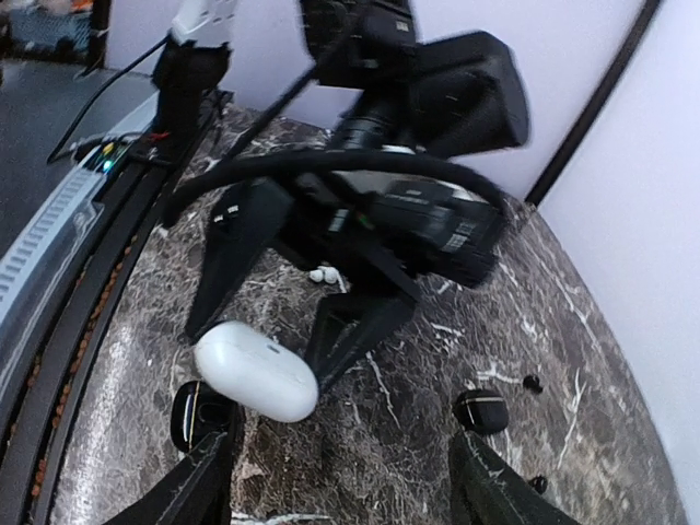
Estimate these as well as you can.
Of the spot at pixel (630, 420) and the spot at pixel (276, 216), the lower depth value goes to the spot at pixel (276, 216).
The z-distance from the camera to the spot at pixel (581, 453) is 31.7 cm.
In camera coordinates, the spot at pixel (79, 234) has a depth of 29.2 cm.
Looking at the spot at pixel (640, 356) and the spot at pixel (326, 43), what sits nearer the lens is the spot at pixel (326, 43).
